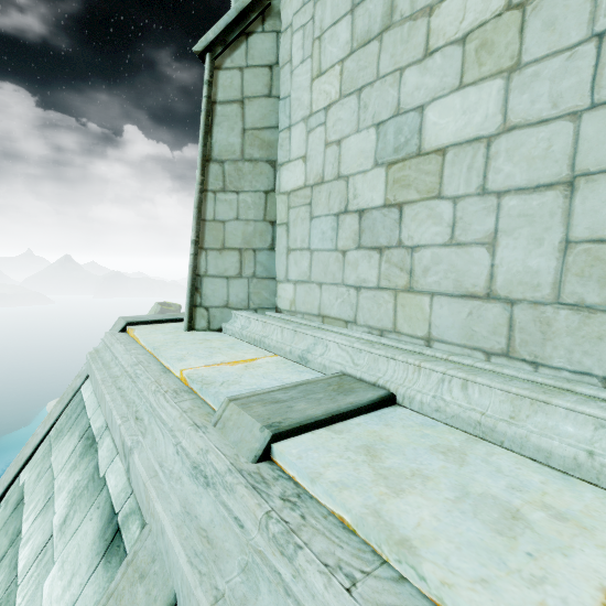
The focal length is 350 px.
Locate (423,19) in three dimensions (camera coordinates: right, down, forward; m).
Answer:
(0.89, -2.10, 2.73)

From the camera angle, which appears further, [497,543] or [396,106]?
[396,106]

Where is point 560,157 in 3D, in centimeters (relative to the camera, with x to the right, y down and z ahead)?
(144, -81, 207)

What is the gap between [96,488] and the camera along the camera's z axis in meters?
2.74

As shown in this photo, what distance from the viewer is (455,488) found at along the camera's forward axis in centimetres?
150

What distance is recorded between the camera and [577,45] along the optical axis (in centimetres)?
200

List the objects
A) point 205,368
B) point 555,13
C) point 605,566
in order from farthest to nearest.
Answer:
point 205,368
point 555,13
point 605,566

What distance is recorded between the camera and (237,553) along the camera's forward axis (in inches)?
56.1

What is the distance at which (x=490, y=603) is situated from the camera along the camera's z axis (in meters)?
0.98

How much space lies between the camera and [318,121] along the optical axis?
12.2ft

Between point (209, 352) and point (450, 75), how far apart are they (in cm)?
311

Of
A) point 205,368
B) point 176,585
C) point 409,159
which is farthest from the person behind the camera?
point 205,368

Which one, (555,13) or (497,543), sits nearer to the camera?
(497,543)

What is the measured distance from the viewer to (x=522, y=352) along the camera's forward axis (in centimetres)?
226

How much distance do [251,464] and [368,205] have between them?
94.0 inches

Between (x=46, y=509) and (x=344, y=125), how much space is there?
15.1 feet

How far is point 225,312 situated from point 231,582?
11.7ft

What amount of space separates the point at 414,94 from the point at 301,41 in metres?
1.85

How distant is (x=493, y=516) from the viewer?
134 cm

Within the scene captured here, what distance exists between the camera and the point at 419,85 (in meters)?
2.77

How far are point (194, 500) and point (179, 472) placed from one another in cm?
29

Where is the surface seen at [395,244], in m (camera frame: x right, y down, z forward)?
(0.76, -0.49, 3.00)

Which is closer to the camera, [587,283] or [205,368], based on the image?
[587,283]
